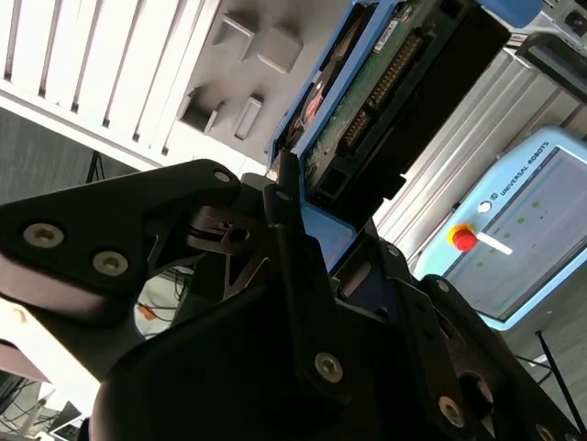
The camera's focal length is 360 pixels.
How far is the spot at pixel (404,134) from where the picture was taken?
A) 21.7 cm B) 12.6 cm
B

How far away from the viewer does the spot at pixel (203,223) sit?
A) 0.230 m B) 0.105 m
B

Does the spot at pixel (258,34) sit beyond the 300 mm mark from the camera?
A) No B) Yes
B

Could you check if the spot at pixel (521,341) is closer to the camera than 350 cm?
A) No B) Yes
B

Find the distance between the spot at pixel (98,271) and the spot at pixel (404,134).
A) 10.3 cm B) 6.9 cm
A

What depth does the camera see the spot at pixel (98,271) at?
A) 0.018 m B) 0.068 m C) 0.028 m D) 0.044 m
B

